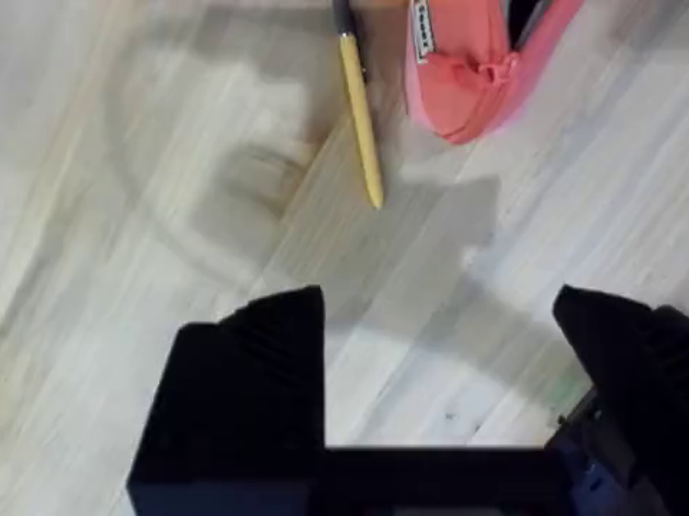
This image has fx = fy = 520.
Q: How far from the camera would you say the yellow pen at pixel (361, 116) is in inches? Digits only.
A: 13.6
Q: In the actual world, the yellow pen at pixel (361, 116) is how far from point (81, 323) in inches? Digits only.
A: 9.9
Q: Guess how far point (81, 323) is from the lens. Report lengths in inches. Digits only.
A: 14.9
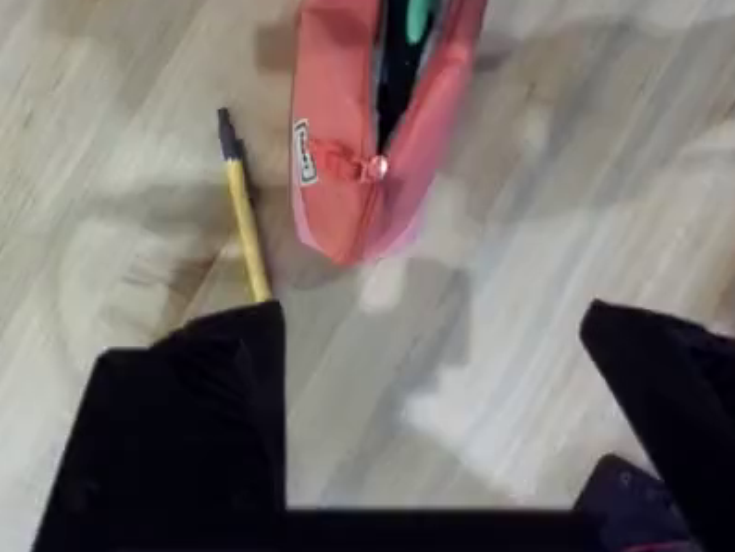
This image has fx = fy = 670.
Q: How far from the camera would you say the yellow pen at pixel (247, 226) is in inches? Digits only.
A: 16.5
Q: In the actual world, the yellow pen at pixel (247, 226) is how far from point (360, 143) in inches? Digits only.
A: 4.2
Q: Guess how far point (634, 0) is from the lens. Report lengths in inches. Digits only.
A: 18.7
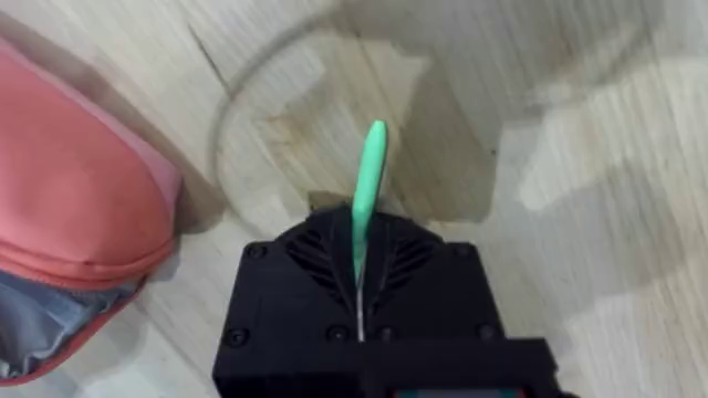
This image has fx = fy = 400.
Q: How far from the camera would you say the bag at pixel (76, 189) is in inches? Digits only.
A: 6.1
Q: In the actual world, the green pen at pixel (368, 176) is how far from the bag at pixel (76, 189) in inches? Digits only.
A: 4.7
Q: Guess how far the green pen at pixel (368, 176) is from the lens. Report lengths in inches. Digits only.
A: 7.4
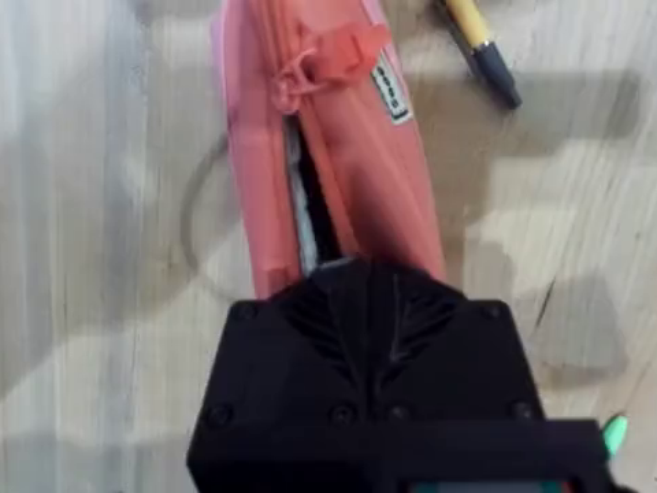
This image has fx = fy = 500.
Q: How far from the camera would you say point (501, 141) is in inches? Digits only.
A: 9.6
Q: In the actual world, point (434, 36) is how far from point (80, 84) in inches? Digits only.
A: 7.2
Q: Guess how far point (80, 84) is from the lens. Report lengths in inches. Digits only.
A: 10.5
